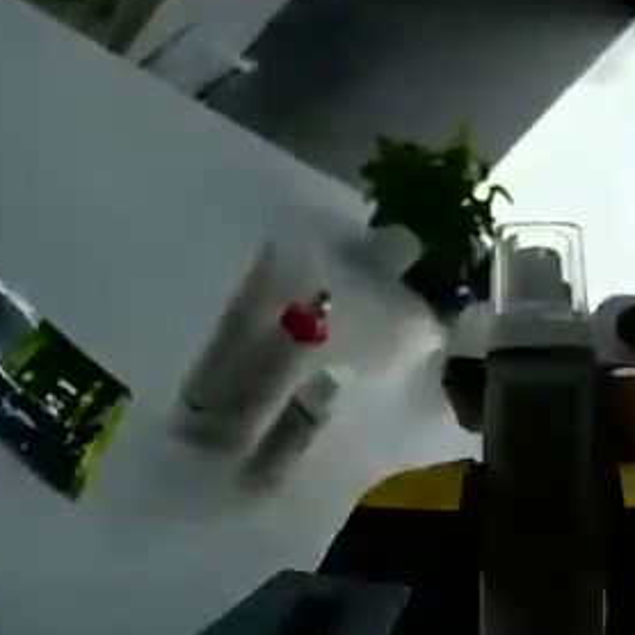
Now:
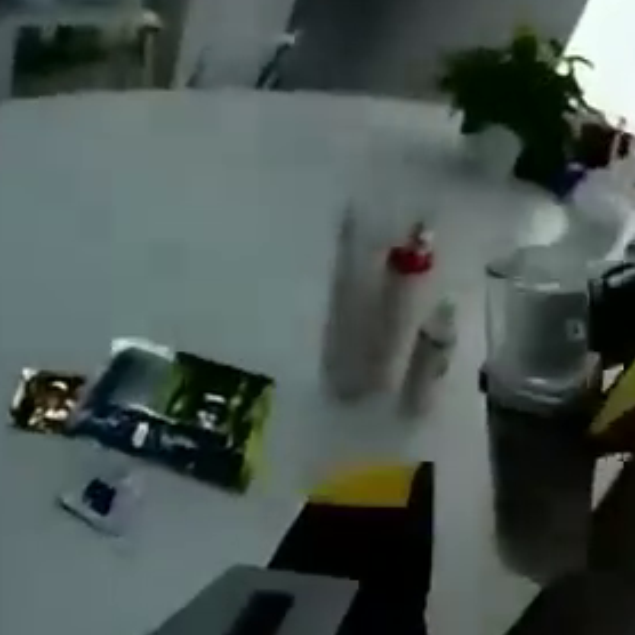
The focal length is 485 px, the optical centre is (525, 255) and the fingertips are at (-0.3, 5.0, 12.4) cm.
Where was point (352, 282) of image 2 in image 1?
[247, 322]
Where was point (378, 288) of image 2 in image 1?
[265, 340]
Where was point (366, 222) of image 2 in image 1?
[279, 267]
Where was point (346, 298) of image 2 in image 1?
[235, 336]
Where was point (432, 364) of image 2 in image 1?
[298, 436]
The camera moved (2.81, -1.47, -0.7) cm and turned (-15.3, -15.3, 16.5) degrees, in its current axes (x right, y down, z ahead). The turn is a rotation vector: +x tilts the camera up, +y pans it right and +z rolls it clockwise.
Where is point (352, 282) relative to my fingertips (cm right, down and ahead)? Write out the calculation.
Same point in image 1: (247, 322)
Lens distortion: too large to triangulate
Estimated depth: about 33.0 cm
Right of the camera: about -12.3 cm
Down from the camera: about 1.9 cm
Offset = (right, down, depth) - fingertips = (-12.3, 1.9, 33.0) - (-0.3, 5.0, 12.4) = (-12.0, -3.1, 20.6) cm
Between the fingers? no
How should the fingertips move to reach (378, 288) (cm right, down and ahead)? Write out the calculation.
Same point in image 1: (265, 340)
Lens distortion: too large to triangulate
Estimated depth: about 36.3 cm
Right of the camera: about -11.4 cm
Down from the camera: about 2.6 cm
Offset = (right, down, depth) - fingertips = (-11.4, 2.6, 36.3) - (-0.3, 5.0, 12.4) = (-11.1, -2.4, 23.9) cm
Between the fingers? no
